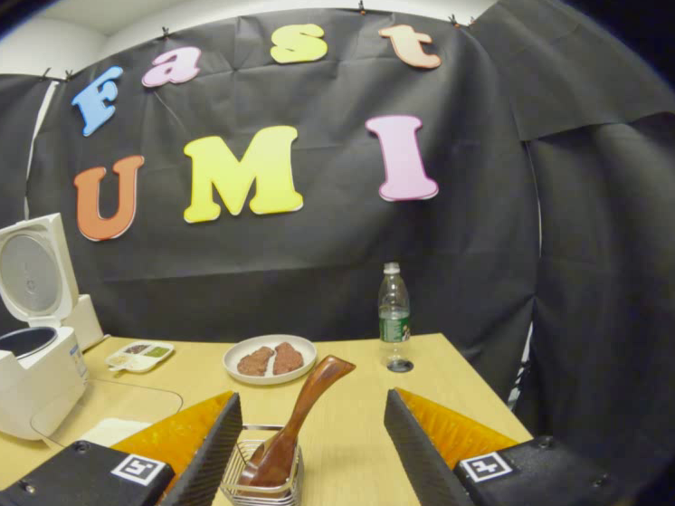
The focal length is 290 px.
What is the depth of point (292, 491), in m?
0.189
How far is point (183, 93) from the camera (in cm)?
68.8
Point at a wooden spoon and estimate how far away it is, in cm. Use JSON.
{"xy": [272, 459], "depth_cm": 20.3}
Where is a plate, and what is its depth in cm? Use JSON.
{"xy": [252, 343], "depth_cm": 65.5}
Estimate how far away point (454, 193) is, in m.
0.688
